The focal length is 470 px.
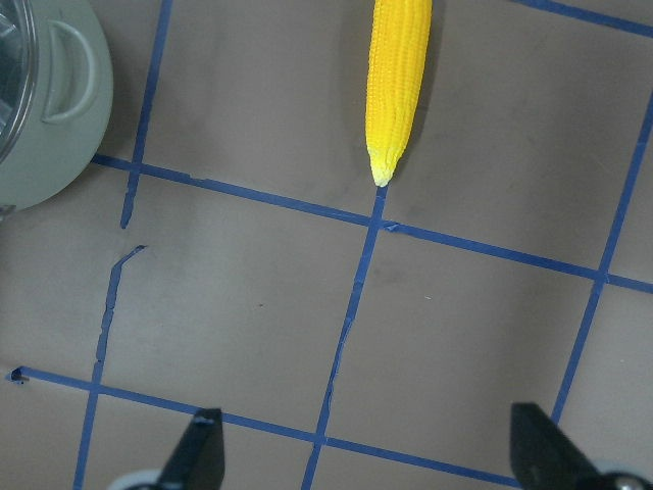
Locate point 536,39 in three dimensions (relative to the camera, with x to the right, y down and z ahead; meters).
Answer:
(0.198, -0.197, 0.448)

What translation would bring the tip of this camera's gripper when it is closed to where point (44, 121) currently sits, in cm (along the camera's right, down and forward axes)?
(-21.8, -14.8, 18.1)

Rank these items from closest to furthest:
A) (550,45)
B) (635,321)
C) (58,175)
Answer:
1. (58,175)
2. (550,45)
3. (635,321)

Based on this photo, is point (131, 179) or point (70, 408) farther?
point (70, 408)

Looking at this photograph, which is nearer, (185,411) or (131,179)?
(131,179)

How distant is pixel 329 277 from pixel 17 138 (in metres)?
0.286

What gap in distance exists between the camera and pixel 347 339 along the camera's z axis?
0.490 meters

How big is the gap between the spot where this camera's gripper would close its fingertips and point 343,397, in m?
0.353

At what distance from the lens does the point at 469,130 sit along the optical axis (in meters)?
0.460

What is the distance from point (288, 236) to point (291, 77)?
15.4 cm

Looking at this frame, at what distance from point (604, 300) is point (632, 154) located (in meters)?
0.147

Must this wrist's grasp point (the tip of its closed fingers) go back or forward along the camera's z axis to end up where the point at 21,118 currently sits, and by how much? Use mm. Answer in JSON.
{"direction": "forward", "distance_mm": 167}

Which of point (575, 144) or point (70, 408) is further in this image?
point (70, 408)

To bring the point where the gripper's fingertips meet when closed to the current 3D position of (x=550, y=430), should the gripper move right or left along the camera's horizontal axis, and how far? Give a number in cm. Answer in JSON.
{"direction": "right", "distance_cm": 4.7}

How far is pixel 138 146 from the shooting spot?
46.5cm

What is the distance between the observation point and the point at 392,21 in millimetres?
408

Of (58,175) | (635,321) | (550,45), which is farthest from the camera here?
(635,321)

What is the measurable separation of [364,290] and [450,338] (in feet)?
0.336

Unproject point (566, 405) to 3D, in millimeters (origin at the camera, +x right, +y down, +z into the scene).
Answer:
(252, 168, 498)

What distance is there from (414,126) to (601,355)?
1.006 feet

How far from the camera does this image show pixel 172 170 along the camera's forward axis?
18.42 inches

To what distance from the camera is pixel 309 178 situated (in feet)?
1.536

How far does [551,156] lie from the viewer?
1.518 ft

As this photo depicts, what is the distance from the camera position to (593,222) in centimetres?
47.1

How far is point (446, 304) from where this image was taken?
48.4cm

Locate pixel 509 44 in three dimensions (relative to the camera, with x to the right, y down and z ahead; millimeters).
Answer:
(173, -192, 449)

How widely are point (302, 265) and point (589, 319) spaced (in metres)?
0.299
